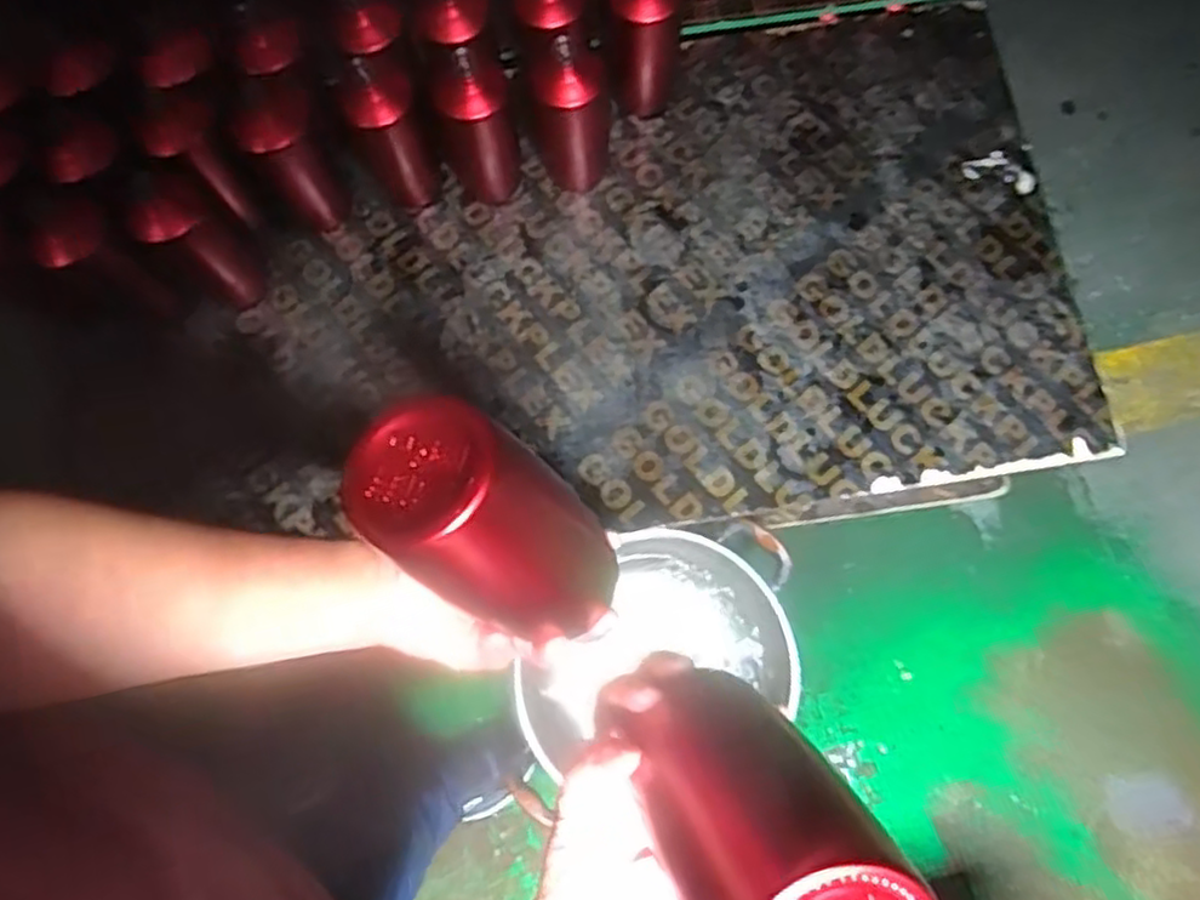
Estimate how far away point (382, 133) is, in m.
0.899
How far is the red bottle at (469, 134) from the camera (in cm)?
93.1
